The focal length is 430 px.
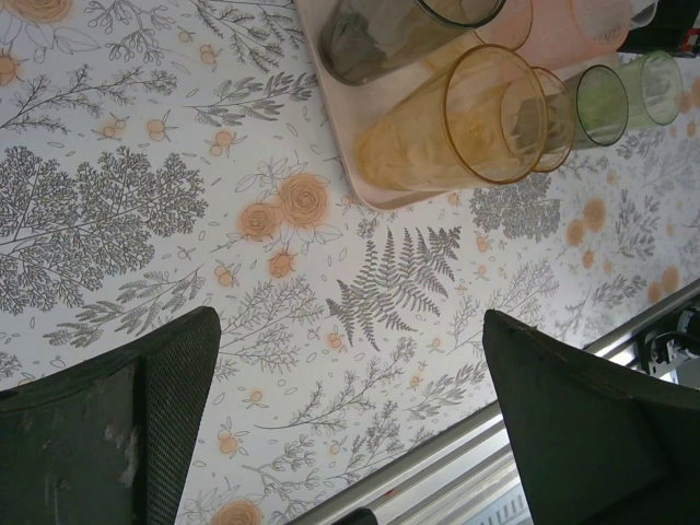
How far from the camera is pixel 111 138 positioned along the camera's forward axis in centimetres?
29.4

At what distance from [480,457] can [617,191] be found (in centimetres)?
36.0

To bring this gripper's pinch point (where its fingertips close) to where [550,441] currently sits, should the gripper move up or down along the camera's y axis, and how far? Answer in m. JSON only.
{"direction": "down", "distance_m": 0.022}

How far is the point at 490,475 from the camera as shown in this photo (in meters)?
0.454

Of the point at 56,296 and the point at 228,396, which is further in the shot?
the point at 228,396

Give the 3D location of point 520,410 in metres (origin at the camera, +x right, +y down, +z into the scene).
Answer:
(0.047, 0.040, 0.115)

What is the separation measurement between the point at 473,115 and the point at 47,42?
0.290m

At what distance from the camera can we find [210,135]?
322mm

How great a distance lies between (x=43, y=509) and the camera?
0.228 ft

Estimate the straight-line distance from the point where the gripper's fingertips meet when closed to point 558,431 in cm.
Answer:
7.4

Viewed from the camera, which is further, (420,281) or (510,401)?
(420,281)

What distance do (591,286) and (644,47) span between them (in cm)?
26.6

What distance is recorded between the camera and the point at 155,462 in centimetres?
10.2

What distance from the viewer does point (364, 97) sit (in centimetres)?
36.9

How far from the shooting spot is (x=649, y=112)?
0.410 m

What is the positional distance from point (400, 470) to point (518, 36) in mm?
403

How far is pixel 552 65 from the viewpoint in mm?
392

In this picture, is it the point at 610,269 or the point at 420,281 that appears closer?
the point at 420,281

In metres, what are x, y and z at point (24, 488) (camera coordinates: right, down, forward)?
(-0.049, 0.034, 0.064)

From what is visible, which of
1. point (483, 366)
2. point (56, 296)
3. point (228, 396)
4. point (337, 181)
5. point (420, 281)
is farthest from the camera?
point (483, 366)

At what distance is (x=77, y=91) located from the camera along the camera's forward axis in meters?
0.285

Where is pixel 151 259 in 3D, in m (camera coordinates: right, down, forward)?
(-0.140, -0.003, 0.308)

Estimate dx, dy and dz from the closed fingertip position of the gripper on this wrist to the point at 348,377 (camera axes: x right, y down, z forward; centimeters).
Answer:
(0.1, 8.2, 22.9)

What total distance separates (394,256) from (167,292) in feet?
0.637

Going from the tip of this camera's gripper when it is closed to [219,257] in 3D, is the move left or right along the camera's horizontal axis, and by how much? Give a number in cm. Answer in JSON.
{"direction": "left", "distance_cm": 9.8}

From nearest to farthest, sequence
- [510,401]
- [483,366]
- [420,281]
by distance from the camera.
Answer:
[510,401], [420,281], [483,366]

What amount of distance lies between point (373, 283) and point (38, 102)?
10.97 inches
